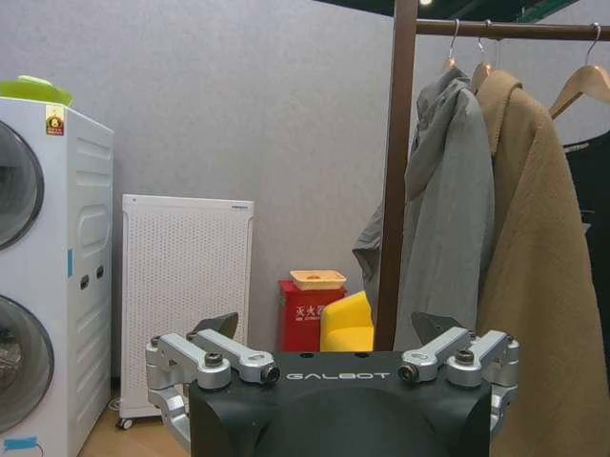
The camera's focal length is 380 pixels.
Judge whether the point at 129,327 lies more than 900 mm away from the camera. Yes
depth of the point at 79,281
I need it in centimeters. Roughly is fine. 139 cm
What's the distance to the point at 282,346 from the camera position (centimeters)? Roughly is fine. 198 cm
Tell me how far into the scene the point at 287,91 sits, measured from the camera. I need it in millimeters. 2078 mm
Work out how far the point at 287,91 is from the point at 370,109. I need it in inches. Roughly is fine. 20 in
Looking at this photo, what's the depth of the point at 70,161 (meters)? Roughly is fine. 1.26 m
